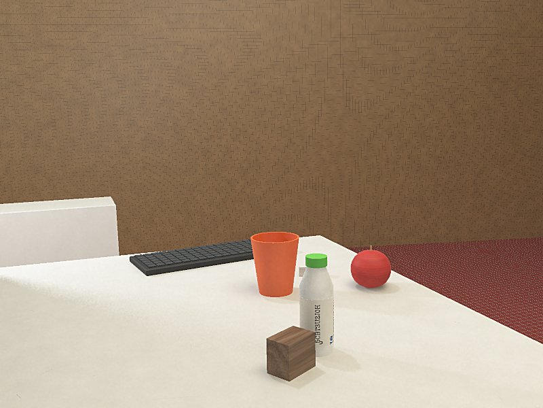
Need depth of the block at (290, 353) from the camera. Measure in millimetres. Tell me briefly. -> The camera depth at the block at (290, 353) is 711 millimetres.
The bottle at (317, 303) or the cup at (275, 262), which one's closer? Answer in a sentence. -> Of the two, the cup at (275, 262) and the bottle at (317, 303), the one nearest the camera is the bottle.
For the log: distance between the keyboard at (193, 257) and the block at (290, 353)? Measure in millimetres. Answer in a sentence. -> The distance separating the keyboard at (193, 257) and the block at (290, 353) is roughly 580 millimetres.
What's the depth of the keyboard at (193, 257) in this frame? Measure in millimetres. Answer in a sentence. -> From the lens, the keyboard at (193, 257) is about 1252 millimetres away.
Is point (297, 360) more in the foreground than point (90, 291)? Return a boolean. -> true
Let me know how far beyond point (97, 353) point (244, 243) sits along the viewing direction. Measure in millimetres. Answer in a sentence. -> Subtracting the depth of point (97, 353) from that of point (244, 243) gives 568 millimetres.
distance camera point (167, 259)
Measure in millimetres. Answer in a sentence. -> From the viewpoint of this photo, point (167, 259) is 1241 millimetres away.
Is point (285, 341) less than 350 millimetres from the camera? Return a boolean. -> false
